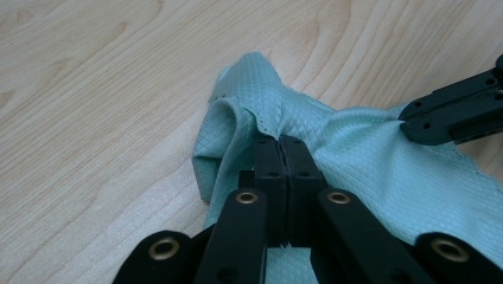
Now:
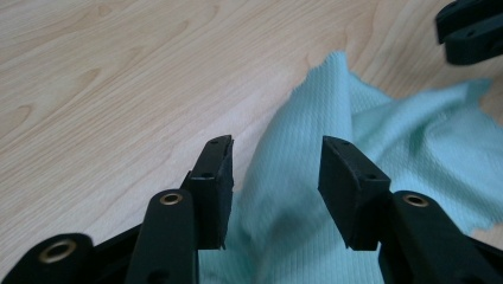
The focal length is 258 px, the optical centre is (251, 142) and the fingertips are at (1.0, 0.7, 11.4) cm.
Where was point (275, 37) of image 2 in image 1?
[231, 33]
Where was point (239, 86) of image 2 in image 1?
[184, 100]
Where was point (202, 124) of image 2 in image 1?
[137, 154]
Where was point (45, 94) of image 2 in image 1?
out of view
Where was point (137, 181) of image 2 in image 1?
[51, 237]
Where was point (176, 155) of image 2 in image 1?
[102, 198]
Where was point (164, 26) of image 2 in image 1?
[96, 31]
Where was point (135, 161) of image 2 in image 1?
[51, 210]
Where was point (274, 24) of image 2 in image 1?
[230, 16]
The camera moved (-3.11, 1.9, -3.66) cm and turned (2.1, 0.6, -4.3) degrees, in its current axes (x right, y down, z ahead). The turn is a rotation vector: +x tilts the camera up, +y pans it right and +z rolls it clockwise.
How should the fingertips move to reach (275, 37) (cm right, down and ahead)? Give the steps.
Same point in image 1: (231, 33)
Lens distortion: small
With the camera's turn undone = (231, 33) rotated by (-2.1, -0.6, 4.3) degrees = (236, 43)
Disparity in x = 236 - 275 = -39 px
Pixels from centre = 236 - 251 = -15 px
Depth = (focal length * move right - pixels from centre * move ahead) / disparity = (258 * (-3.11) - (-15) * (-3.66)) / (-39) = (-802.38 - 54.9) / (-39) = -857.28 / (-39) = 22.0 cm
Right of the camera = (x - centre x) * depth / focal length = (275 - 251) * 22.0 / 258 = 2.0 cm
Down from the camera = (y - centre y) * depth / focal length = (37 - 142) * 22.0 / 258 = -9.0 cm
Offset = (right, down, depth) - fingertips = (2.0, -9.0, 22.0) - (1.0, 0.7, 11.4) = (1.0, -9.7, 10.6) cm
Between the fingers? no
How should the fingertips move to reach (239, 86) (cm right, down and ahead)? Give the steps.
Same point in image 1: (184, 100)
Lens distortion: small
With the camera's turn undone = (184, 100) rotated by (-2.1, -0.6, 4.3) degrees = (184, 105)
Disparity in x = 184 - 239 = -55 px
Pixels from centre = 184 - 251 = -67 px
Depth = (focal length * move right - pixels from centre * move ahead) / disparity = (258 * (-3.11) - (-67) * (-3.66)) / (-55) = (-802.38 - 245.22) / (-55) = -1047.6 / (-55) = 19.0 cm
Right of the camera = (x - centre x) * depth / focal length = (239 - 251) * 19.0 / 258 = -0.9 cm
Down from the camera = (y - centre y) * depth / focal length = (86 - 142) * 19.0 / 258 = -4.1 cm
Offset = (right, down, depth) - fingertips = (-0.9, -4.1, 19.0) - (1.0, 0.7, 11.4) = (-1.9, -4.8, 7.6) cm
Between the fingers? no
